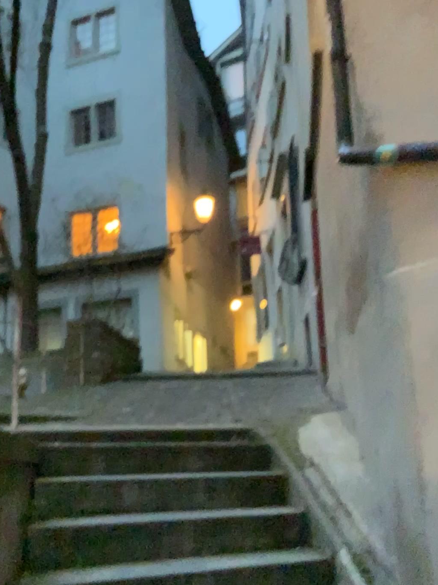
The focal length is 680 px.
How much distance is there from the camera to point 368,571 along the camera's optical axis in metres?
2.97

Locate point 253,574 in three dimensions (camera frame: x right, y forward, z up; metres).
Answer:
(0.15, 2.90, -1.22)

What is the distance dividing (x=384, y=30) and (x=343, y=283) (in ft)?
4.87

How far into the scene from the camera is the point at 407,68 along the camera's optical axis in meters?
2.91

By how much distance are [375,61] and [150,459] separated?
2.34 metres

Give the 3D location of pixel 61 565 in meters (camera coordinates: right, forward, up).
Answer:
(-0.63, 2.69, -1.10)

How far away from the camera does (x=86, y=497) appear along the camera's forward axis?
10.5 feet

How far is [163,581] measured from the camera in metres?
2.74

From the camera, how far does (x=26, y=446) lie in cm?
266

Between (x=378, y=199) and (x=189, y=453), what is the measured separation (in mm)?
1874

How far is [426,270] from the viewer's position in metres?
2.71

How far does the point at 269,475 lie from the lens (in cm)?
377

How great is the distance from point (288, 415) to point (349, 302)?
95 centimetres

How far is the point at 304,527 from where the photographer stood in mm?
3333

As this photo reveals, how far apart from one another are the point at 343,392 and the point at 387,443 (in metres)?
1.57

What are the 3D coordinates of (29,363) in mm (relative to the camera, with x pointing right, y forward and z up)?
(-1096, 3910, -410)

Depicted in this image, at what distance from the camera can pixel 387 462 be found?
2.84m
